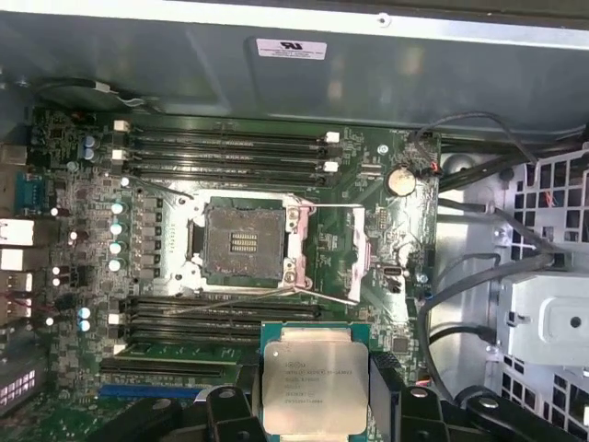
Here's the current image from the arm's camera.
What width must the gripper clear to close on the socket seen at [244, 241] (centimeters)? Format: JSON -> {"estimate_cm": 8.7}
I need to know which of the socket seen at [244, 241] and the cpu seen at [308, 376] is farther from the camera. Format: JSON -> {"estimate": "socket"}
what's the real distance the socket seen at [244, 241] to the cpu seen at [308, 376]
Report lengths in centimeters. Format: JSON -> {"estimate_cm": 14.1}
